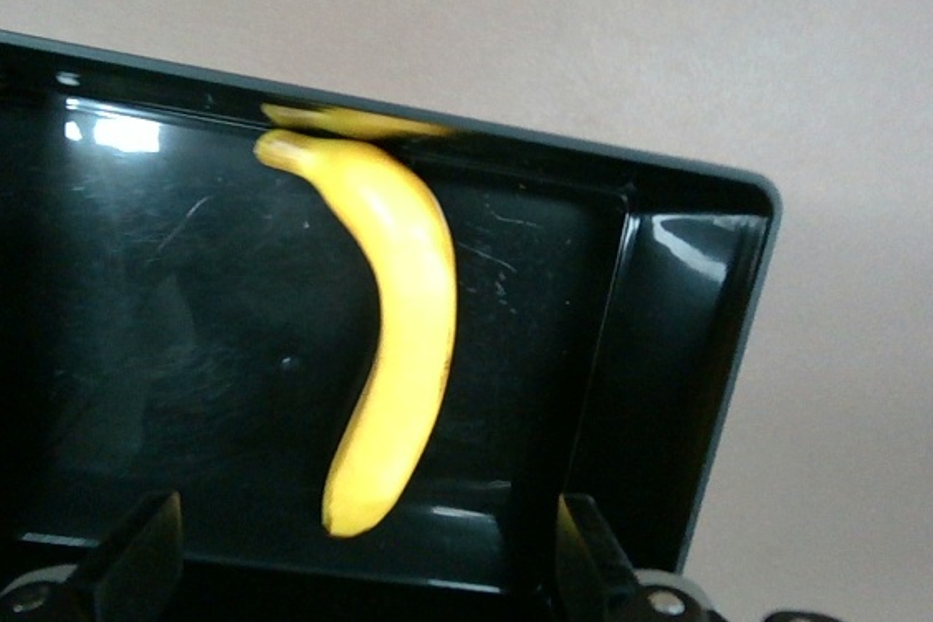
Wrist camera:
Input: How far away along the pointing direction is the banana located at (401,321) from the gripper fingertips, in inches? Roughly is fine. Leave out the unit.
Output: 4
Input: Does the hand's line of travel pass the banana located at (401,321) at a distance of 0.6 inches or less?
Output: no
